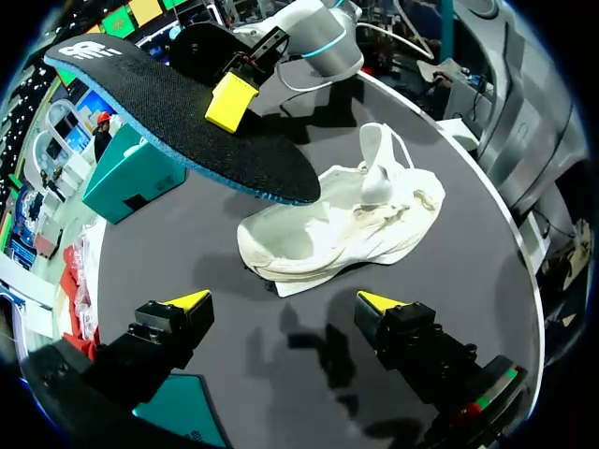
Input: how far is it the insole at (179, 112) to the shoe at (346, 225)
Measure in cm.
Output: 15.4 centimetres
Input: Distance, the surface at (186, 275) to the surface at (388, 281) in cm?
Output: 31.4 centimetres
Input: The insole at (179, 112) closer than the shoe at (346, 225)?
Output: Yes
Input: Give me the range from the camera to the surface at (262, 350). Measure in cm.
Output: 22.2 centimetres
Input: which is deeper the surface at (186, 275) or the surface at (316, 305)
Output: The surface at (186, 275)
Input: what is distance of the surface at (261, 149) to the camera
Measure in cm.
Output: 11.8 centimetres
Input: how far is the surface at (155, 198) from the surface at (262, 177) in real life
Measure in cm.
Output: 44.6 centimetres
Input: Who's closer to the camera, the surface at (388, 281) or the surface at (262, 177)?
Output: The surface at (262, 177)
